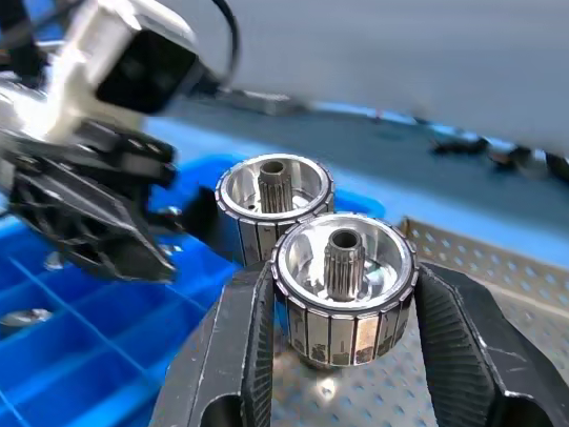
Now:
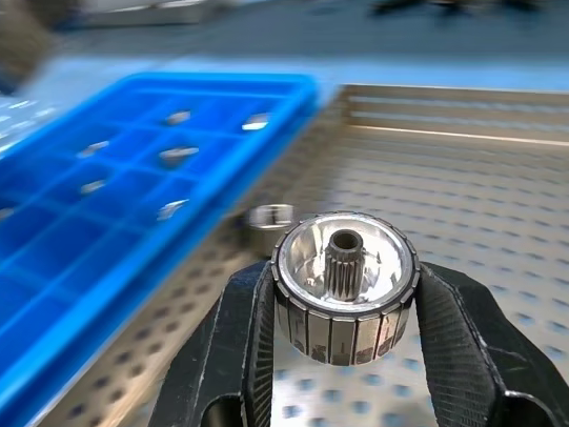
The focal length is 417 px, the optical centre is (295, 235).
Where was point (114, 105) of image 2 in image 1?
[197, 178]
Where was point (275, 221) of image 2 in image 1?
hidden
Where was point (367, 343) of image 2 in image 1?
on the gripper
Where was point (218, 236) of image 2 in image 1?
hidden
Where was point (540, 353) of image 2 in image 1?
on the gripper
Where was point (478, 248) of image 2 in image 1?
hidden
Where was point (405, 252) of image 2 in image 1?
on the gripper
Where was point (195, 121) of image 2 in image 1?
hidden
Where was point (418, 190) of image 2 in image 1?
hidden
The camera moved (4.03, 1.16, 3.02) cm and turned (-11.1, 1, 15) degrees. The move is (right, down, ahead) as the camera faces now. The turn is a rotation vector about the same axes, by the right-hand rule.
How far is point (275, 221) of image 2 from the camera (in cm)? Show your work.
Match in image 1: hidden, so can't triangulate
Estimated depth ~ 26.3 cm
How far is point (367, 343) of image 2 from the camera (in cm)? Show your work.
Match in image 1: it moves with the camera, so can't triangulate
Estimated depth ~ 9.1 cm
